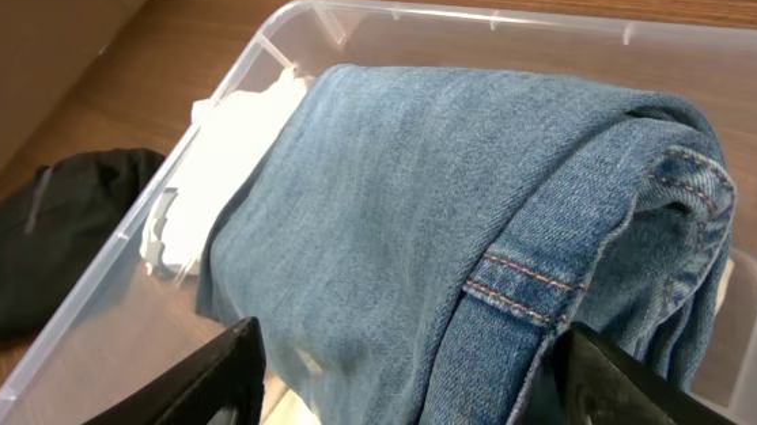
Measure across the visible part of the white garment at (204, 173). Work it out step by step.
True size ≈ 10.4 cm
Edge pixels: (149, 266), (253, 93)
Apparent size = √((253 - 149)² + (266 - 93)²) = 202 px
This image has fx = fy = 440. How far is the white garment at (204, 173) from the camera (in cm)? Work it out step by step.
Depth = focal length × true size / apparent size = 440 × 10.4 / 202 = 22.7 cm
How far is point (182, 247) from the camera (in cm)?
23.1
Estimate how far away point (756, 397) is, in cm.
19.3
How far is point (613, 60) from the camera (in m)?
0.151
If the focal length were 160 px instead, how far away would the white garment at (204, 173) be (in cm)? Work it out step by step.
Depth = focal length × true size / apparent size = 160 × 10.4 / 202 = 8.2 cm
